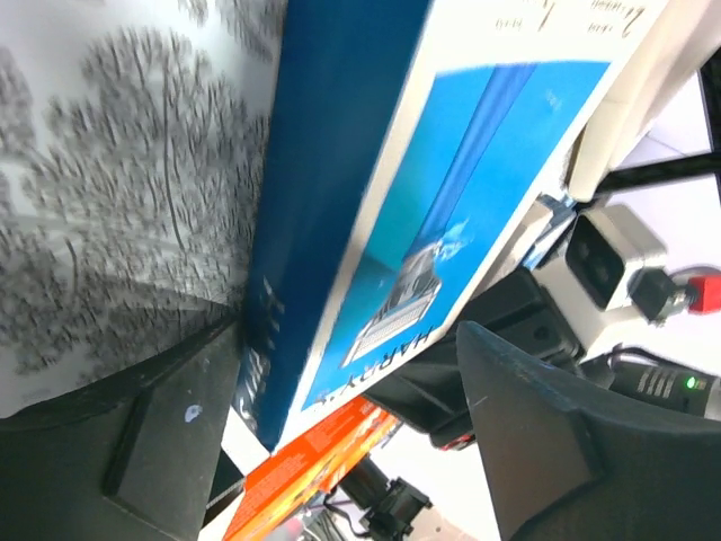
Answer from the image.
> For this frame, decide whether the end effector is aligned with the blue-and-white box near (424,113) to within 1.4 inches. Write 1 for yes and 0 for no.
0
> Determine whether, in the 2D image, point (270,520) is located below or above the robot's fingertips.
Below.
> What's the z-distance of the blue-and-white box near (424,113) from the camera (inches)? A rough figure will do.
3 inches.
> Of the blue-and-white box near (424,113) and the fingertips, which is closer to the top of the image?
The blue-and-white box near (424,113).
